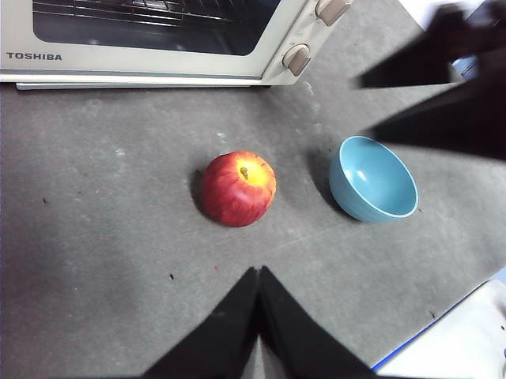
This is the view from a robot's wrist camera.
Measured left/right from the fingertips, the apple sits 0.021 meters to the left.
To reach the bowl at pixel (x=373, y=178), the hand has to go right.
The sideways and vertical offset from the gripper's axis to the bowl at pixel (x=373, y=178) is 0.160 meters to the right and 0.090 meters down.
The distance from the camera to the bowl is 0.506 meters.
